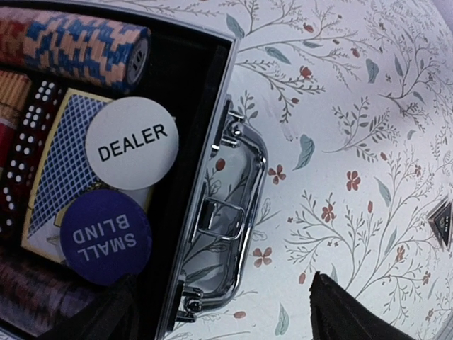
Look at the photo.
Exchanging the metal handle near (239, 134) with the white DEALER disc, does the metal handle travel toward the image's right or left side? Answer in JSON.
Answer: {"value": "left"}
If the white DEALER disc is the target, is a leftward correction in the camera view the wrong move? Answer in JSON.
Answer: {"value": "no"}
